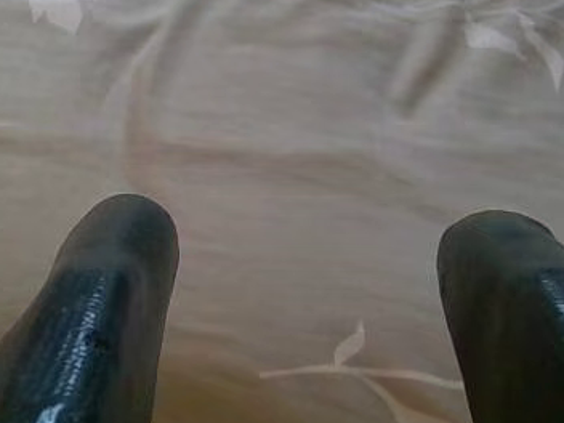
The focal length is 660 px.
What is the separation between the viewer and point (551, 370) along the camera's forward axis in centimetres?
6.9

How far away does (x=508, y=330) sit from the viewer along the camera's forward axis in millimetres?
80

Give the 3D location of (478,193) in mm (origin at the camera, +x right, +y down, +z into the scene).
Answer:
(96, -9, 323)

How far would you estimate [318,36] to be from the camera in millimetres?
358

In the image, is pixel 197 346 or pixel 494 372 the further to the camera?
pixel 197 346

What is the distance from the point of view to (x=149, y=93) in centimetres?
32.6

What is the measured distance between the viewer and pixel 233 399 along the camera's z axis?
0.898 ft

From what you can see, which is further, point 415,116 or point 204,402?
point 415,116

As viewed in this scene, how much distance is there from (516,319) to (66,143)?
0.267 metres

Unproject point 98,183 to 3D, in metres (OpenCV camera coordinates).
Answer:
(-0.086, -0.013, 0.299)

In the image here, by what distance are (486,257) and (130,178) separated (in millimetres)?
236

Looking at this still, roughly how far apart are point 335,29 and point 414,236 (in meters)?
0.130

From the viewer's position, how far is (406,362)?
28.1 cm

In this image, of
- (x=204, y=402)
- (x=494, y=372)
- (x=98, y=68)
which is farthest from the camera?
(x=98, y=68)

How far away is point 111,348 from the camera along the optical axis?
0.209 ft

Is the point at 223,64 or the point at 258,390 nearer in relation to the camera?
the point at 258,390

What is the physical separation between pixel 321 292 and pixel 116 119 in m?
0.131

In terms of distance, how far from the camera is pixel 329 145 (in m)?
0.326

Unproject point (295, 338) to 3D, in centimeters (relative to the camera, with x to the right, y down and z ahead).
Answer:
(0.5, 5.5, 28.0)

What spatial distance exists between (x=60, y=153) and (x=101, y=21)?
84 mm

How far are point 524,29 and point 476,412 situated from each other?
1.092ft

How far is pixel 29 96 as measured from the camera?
31.4 centimetres

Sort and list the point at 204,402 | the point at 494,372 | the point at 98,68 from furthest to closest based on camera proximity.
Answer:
the point at 98,68 > the point at 204,402 > the point at 494,372
